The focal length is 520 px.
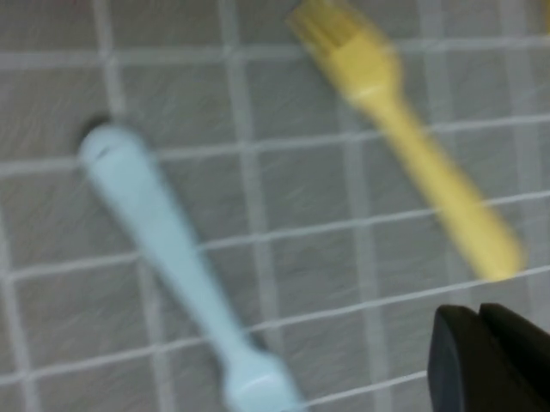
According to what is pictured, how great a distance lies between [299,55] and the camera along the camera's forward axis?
0.748 ft

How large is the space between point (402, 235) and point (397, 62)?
8.0 cm

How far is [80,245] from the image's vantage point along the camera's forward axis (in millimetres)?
202

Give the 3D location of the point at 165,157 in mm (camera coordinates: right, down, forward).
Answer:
(-43, -23, 210)

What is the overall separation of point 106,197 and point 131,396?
3.18 inches

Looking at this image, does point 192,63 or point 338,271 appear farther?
point 338,271

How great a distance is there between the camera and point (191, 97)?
0.700 ft

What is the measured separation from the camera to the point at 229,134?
0.22 metres

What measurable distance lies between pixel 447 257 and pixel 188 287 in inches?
4.94

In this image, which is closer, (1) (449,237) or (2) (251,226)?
(2) (251,226)

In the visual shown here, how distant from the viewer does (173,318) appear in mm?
214

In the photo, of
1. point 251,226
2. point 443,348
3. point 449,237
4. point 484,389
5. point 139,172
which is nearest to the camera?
point 484,389

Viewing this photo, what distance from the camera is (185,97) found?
21.2 centimetres

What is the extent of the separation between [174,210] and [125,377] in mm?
69

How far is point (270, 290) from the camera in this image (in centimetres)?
22.6

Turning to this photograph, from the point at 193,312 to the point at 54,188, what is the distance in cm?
7.3

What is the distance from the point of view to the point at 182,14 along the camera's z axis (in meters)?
0.21

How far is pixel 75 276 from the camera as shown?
0.20 meters

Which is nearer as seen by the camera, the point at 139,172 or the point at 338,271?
the point at 139,172

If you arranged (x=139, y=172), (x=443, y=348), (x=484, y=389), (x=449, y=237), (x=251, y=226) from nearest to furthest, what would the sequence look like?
(x=484, y=389) → (x=443, y=348) → (x=139, y=172) → (x=251, y=226) → (x=449, y=237)

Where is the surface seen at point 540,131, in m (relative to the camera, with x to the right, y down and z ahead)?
(0.137, -0.042, 0.267)

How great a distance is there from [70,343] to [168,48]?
0.12 metres

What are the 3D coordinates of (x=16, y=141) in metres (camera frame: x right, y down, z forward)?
(-0.094, -0.027, 0.192)
